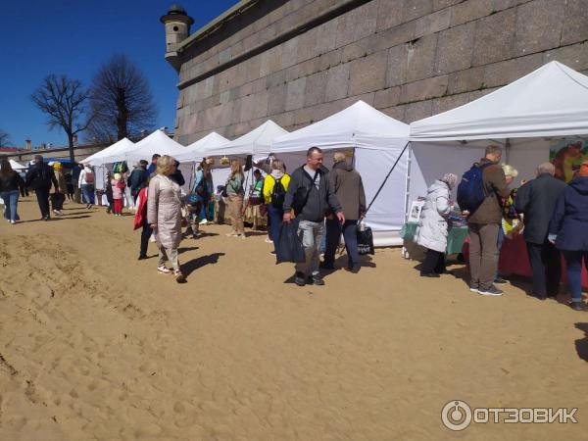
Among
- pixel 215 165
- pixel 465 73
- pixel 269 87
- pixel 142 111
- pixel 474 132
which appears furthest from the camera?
pixel 142 111

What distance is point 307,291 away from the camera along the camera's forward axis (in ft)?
16.1

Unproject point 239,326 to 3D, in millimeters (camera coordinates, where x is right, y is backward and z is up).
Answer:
(-540, -3814, -1055)

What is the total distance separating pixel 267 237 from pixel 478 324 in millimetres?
5393

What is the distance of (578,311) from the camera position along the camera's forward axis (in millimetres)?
4289

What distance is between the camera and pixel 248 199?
877 centimetres

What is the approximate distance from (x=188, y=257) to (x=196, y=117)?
1416 cm

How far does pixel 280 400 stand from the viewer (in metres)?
2.62

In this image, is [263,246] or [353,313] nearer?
[353,313]

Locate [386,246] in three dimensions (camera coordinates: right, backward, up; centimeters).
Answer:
(188, -782, -53)

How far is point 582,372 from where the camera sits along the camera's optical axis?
9.74ft

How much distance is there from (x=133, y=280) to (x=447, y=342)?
158 inches

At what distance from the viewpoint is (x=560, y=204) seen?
168 inches

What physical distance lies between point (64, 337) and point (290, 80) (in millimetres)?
11790

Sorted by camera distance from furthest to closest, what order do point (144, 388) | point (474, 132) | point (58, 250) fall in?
point (58, 250), point (474, 132), point (144, 388)

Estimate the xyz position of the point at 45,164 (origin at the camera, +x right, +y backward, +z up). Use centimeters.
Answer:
(-655, -1013, 149)

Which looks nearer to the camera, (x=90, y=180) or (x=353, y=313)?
(x=353, y=313)

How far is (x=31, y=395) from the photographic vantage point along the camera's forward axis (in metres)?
2.56

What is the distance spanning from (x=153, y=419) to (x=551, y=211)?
4623mm

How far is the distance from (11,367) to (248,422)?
1.89m

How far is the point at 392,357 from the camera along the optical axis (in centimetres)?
325

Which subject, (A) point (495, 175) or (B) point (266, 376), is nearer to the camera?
(B) point (266, 376)

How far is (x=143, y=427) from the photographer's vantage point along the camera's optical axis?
231 cm
